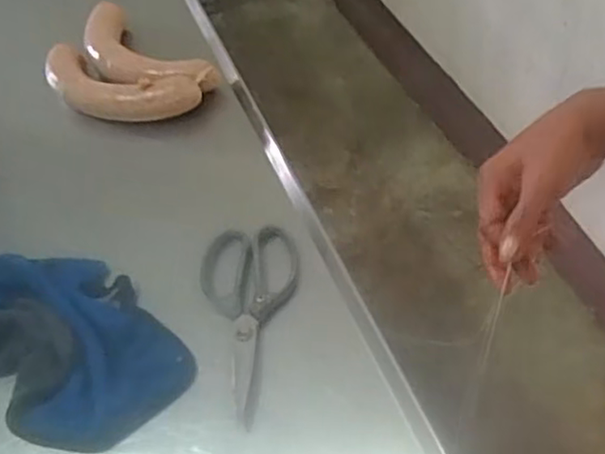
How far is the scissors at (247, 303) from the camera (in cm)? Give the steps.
Opposite edges: (296, 244), (236, 419)
Real size across the line of sight ~ 17.1 cm
Size in the image = sqrt((296 - 236)**2 + (419 - 244)**2) = 185 px
Focal length ~ 640 px
Distance from the camera = focal length * real size / size in the image = 640 * 17.1 / 185 = 59.2 cm
